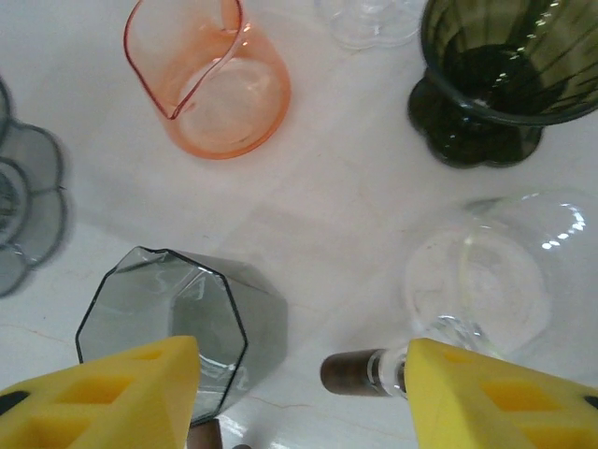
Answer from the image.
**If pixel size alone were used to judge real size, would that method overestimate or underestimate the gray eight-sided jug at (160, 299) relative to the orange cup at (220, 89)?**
overestimate

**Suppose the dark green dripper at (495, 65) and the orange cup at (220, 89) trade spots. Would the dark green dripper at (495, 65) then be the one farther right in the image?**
no

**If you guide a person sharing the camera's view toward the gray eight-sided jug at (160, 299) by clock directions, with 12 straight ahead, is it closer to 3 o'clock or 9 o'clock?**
9 o'clock

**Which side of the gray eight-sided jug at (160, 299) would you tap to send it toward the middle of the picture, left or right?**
left

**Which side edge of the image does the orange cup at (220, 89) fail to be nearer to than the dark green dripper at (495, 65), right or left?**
right

